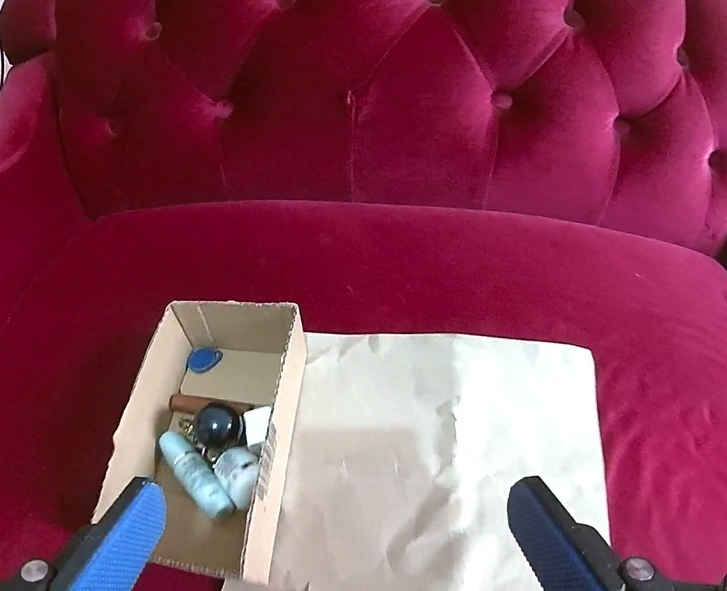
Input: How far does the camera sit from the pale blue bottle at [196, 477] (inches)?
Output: 10.6 in
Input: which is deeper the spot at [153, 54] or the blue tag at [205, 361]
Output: The spot at [153, 54]
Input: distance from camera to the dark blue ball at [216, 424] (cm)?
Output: 27.6 cm
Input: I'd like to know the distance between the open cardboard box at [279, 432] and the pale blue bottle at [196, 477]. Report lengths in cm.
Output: 7.3 cm
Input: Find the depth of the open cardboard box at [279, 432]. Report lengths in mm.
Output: 282 mm
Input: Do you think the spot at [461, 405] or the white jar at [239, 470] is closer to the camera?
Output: The white jar at [239, 470]
